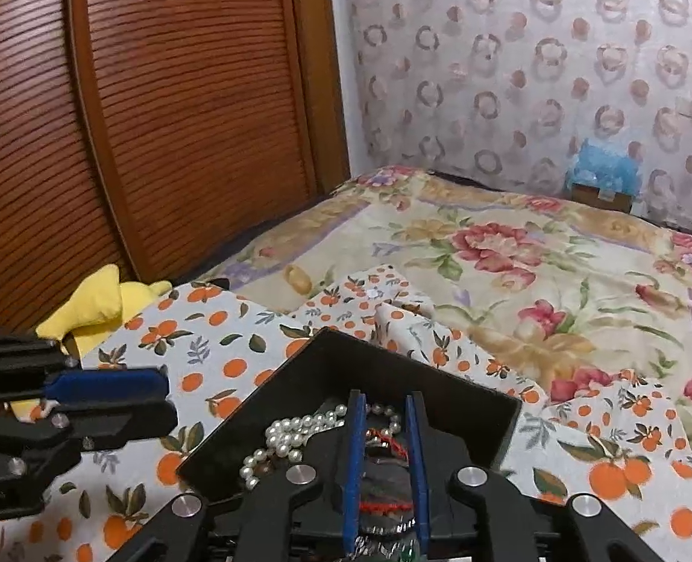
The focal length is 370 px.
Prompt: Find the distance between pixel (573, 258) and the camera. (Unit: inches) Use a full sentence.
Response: The z-distance from the camera to pixel (573, 258) is 33.2 inches.

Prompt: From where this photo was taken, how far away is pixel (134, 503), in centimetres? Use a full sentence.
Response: Looking through the camera, pixel (134, 503) is about 19.4 centimetres away.

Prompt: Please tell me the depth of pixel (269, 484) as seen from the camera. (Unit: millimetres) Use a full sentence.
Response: The estimated depth of pixel (269, 484) from the camera is 73 millimetres.

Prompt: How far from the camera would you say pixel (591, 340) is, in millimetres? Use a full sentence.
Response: The range from the camera to pixel (591, 340) is 588 millimetres.

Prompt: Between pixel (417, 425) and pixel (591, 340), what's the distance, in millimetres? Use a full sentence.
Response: The direct distance between pixel (417, 425) and pixel (591, 340) works out to 664 millimetres.

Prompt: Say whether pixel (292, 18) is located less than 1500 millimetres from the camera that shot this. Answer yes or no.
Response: yes

